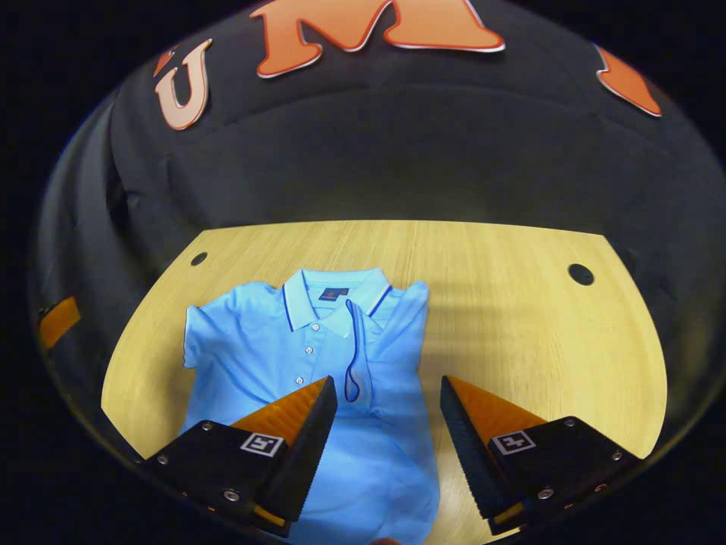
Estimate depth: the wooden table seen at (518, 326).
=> 0.251 m from the camera.
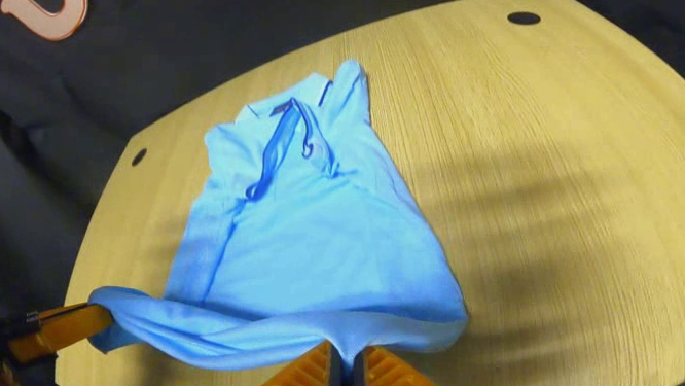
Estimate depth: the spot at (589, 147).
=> 0.232 m from the camera.
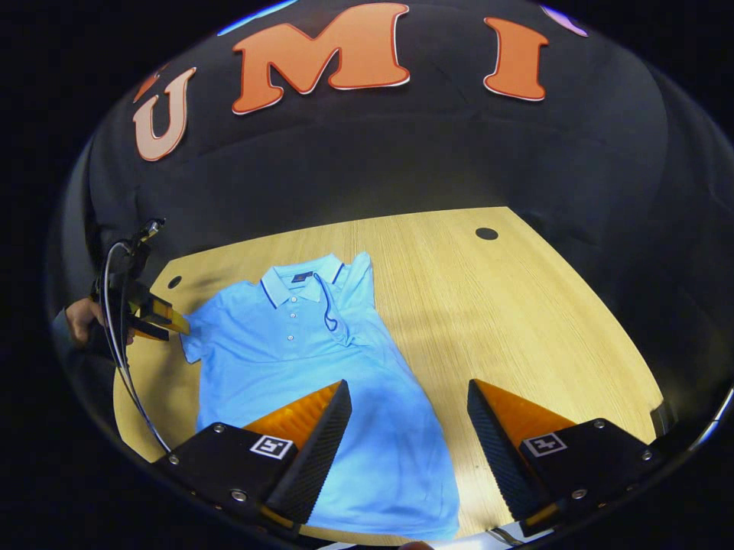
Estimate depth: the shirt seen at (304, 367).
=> 0.294 m from the camera.
